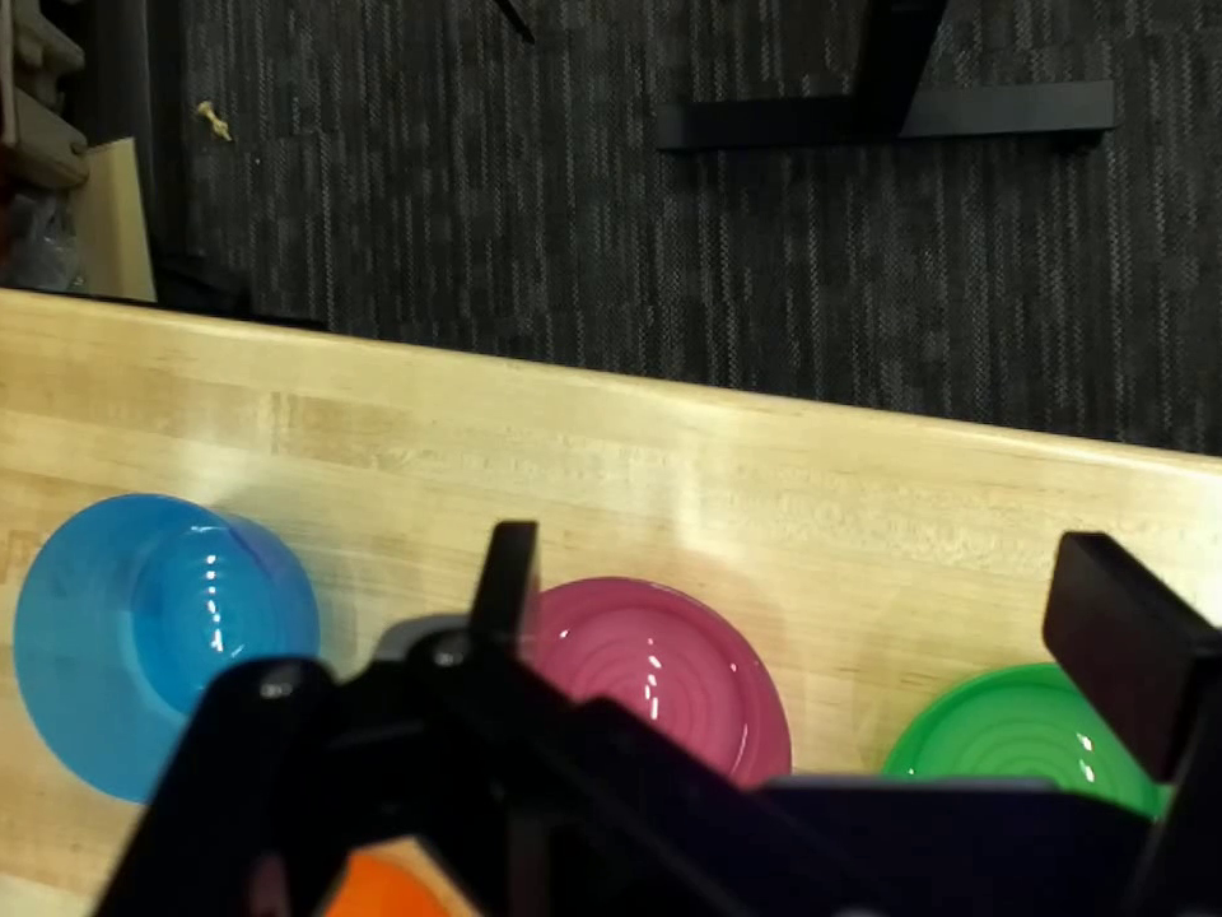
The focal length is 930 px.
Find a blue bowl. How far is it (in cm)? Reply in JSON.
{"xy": [164, 594], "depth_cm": 40.6}
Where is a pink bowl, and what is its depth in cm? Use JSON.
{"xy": [629, 645], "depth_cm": 35.6}
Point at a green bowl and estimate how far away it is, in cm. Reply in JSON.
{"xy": [1013, 727], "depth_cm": 34.2}
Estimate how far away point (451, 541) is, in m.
0.381
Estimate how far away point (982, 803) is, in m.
0.092
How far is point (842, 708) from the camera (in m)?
0.359
